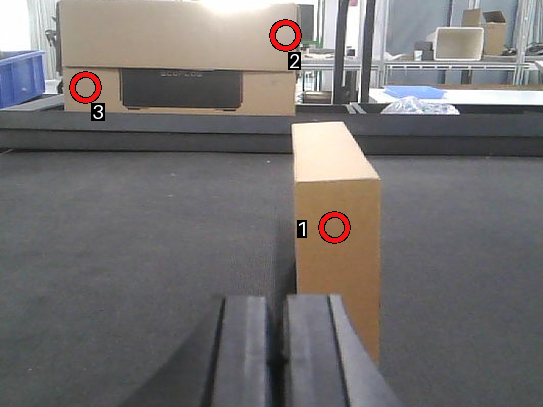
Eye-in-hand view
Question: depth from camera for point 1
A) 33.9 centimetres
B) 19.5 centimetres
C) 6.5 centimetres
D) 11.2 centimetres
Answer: A)

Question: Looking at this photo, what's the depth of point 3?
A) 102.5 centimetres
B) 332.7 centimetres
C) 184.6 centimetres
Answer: A)

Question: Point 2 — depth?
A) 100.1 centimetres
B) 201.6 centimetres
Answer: A)

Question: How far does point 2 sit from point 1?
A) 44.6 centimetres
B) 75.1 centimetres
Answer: B)

